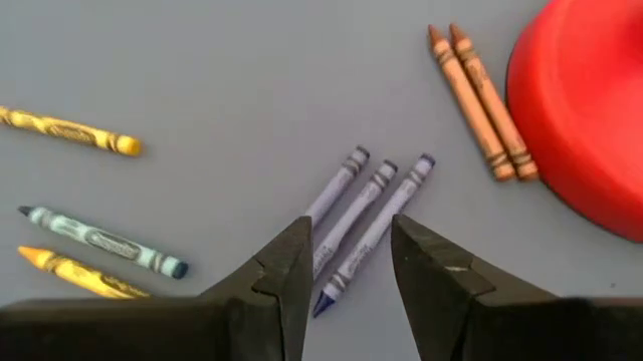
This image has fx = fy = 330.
### gripper pushed 45mm where it points... still short of the crayon at (159, 262)? Write 1 for yes and 0 for no.
0

### how far is the crayon at (159, 262) off the gripper centerline, left or right, in millimetres? Tell me briefly.
Looks like 85mm left.

